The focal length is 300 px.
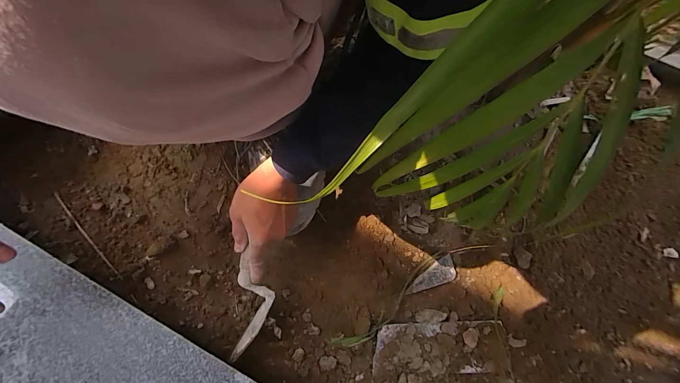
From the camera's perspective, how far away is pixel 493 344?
0.461m

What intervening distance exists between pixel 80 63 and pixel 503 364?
1.893 ft

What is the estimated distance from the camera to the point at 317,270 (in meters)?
0.512

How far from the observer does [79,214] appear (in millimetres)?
510

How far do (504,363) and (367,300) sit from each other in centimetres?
22.5

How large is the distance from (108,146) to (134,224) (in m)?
0.159

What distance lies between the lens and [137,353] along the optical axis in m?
0.361

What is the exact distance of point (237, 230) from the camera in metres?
0.390

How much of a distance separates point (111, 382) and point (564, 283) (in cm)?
66.9

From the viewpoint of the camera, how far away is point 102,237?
1.644 ft

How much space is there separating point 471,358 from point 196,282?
451 millimetres

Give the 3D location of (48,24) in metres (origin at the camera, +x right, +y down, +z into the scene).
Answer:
(-0.066, -0.038, 0.068)

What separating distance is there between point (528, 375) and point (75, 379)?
612 millimetres

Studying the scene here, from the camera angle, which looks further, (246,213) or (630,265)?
(630,265)

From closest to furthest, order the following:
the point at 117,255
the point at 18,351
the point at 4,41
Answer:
the point at 4,41 → the point at 18,351 → the point at 117,255

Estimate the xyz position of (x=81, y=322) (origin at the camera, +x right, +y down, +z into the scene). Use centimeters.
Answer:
(-31.6, 16.0, 36.8)

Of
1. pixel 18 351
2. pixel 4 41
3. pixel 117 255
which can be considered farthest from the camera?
pixel 117 255

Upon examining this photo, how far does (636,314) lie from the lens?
0.515 m

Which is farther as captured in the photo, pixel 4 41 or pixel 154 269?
pixel 154 269

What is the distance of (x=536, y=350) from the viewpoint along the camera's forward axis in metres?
0.472

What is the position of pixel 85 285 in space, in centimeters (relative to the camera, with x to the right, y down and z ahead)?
(-32.0, 11.8, 37.8)

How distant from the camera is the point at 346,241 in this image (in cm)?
52.3
